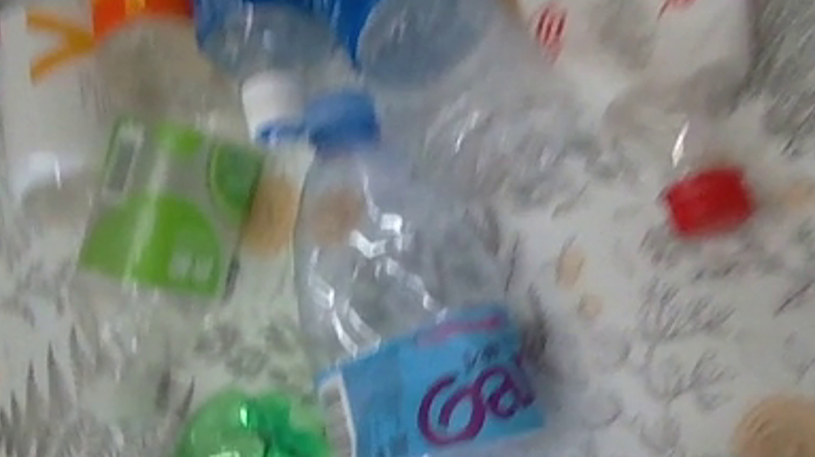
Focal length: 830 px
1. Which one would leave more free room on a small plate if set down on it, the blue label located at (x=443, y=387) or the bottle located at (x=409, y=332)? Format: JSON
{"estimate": "the blue label"}
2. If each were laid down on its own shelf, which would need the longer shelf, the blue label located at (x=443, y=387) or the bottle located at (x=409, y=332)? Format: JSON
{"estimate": "the bottle"}
